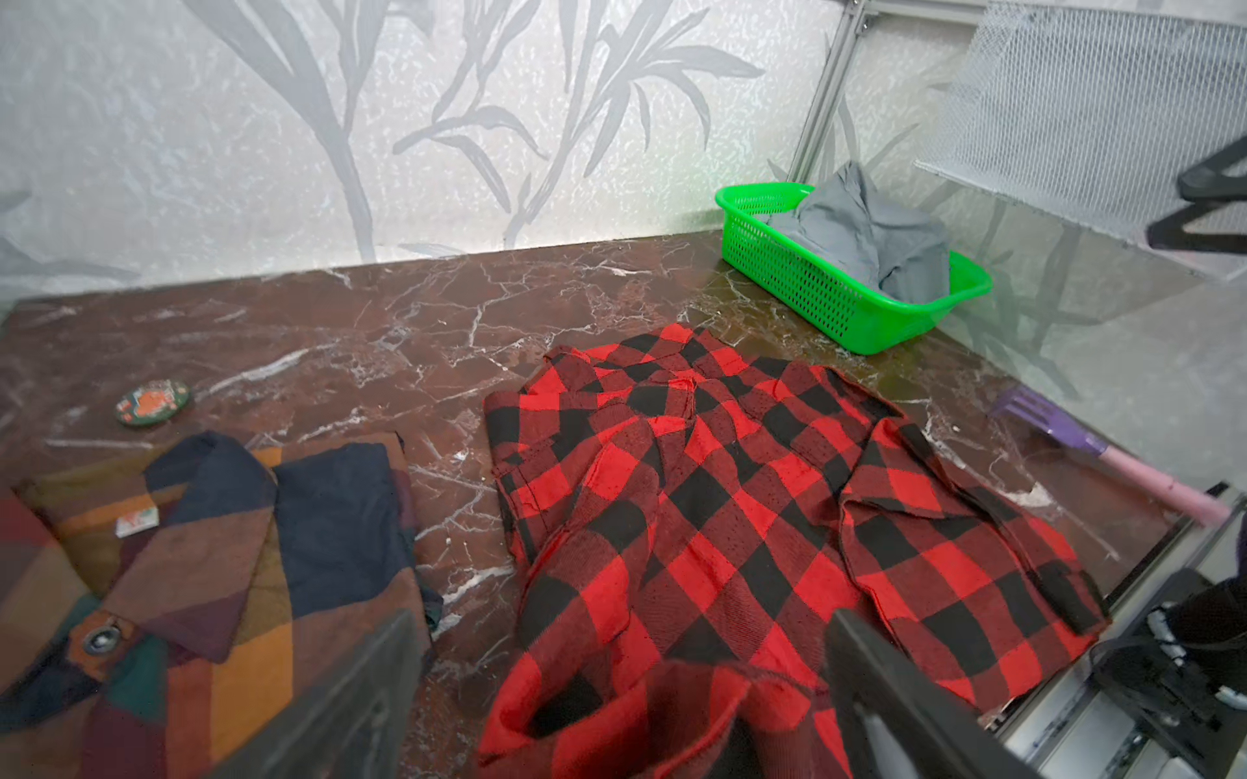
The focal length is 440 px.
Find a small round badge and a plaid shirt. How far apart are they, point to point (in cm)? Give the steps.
Small round badge: pixel (153, 401), depth: about 38.3 cm
Plaid shirt: pixel (725, 498), depth: about 36.2 cm
Gap across the image: about 50.3 cm
Depth gap = 38.3 - 36.2 = 2.1 cm
Total distance = sqrt(gap across the image^2 + depth gap^2) = sqrt(50.3^2 + 2.1^2) = 50.3 cm
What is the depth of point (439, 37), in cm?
52.9
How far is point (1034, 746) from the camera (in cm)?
29.1
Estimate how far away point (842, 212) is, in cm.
74.3
